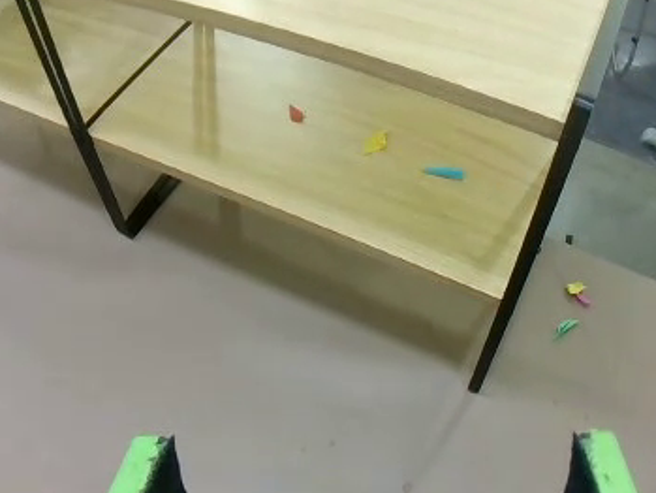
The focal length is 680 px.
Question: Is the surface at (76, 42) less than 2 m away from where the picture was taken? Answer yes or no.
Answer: Yes

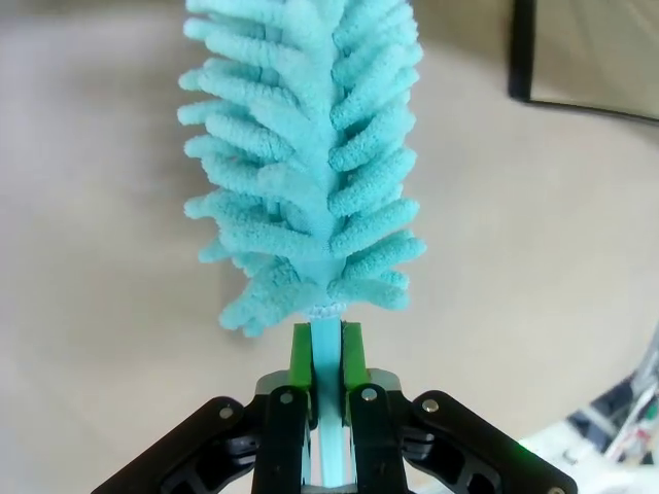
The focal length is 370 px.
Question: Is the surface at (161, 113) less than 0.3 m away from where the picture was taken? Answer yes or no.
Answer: Yes

